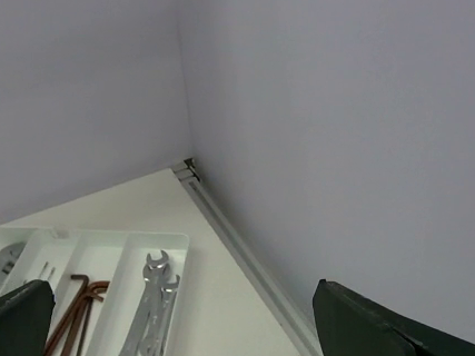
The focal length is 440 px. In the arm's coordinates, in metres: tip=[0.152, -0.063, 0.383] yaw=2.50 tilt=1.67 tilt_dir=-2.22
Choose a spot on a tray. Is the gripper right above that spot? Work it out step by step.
Tray: at (175, 319)
Going straight down, the gripper lands: below the image
Offset right in the image ≈ -0.058 m
Offset up in the image ≈ 0.249 m
Image right, in the arm's axes = (cos(yaw), sin(yaw)) = (cos(2.50), sin(2.50)) = (-0.801, 0.598)
Image up, in the arm's axes = (-sin(yaw), cos(yaw)) = (-0.598, -0.801)
Move = offset right × image right + offset up × image up = -0.058 × (-0.801, 0.598) + 0.249 × (-0.598, -0.801) = (-0.102, -0.234) m
Target = tip + move = (0.152, -0.063) + (-0.102, -0.234) = (0.050, -0.297) m
Distance to move = √((-0.102)² + (-0.234)²) = 0.255 m
Lined up (within 0.02 m)? 0.255 ≥ 0.02, so no
